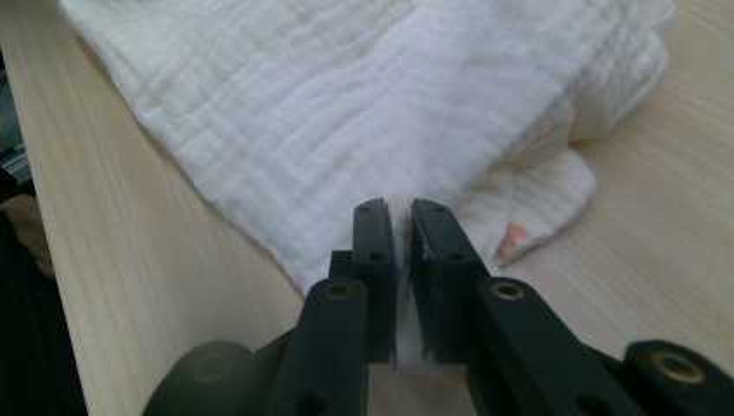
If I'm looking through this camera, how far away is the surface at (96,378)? 4.7 inches
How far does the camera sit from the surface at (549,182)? 4.3 inches
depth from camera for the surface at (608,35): 4.0 inches
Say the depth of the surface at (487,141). 4.2 inches
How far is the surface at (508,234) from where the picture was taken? 4.0 inches
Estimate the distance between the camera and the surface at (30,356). 7.2 inches
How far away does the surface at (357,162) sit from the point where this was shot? 4.8 inches
